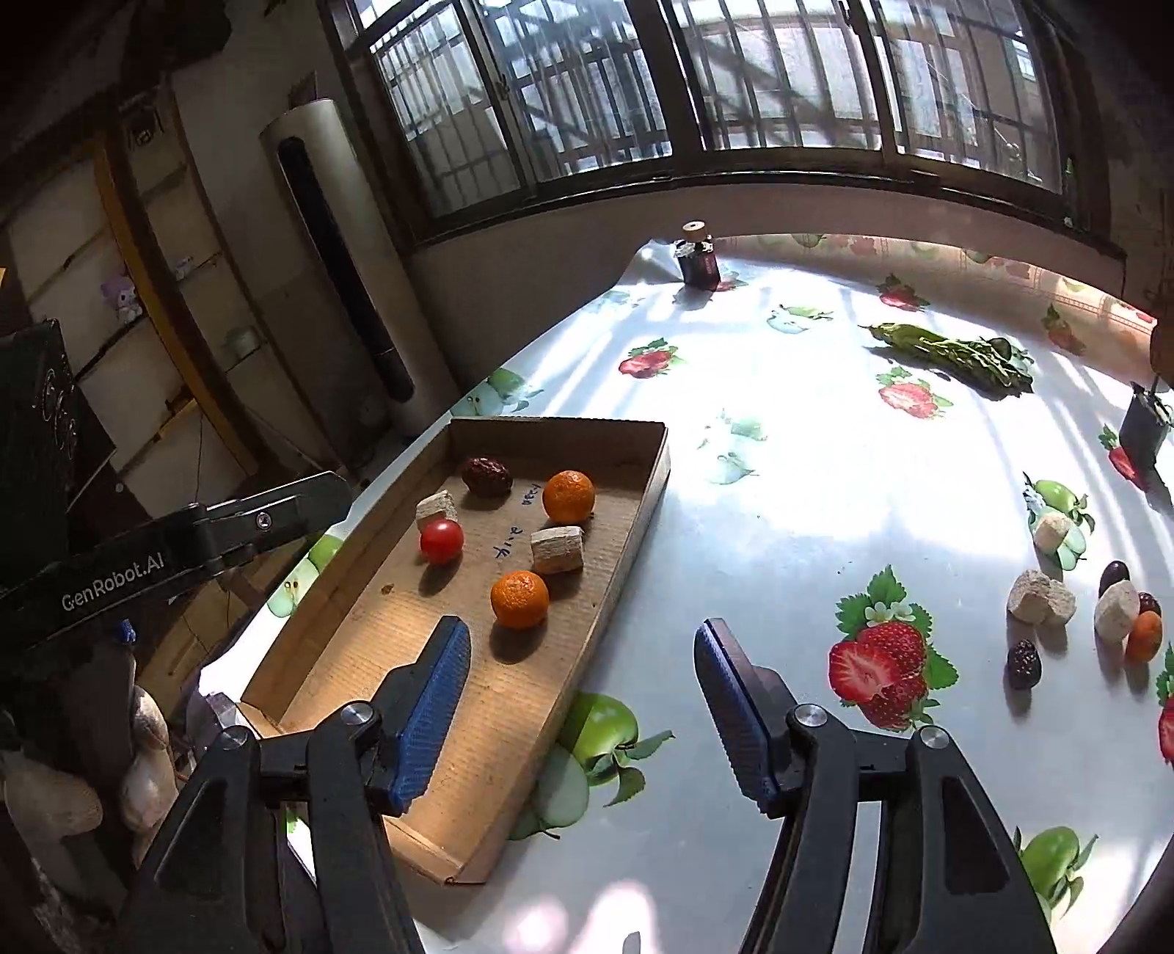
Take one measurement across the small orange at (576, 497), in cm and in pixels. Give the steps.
Physical span ≈ 3.4 cm
Endpoints: (542, 497), (595, 497)
Span in pixels = 595 − 542 = 53 px
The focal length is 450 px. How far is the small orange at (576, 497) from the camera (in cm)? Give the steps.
Depth = focal length × physical span / span in pixels = 450 × 3.4 / 53 = 28.9 cm
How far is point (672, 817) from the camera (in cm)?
16.1
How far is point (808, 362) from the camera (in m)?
0.377
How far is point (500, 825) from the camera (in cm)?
15.4
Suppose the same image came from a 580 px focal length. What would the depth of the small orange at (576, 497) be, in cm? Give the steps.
Depth = focal length × physical span / span in pixels = 580 × 3.4 / 53 = 37.2 cm
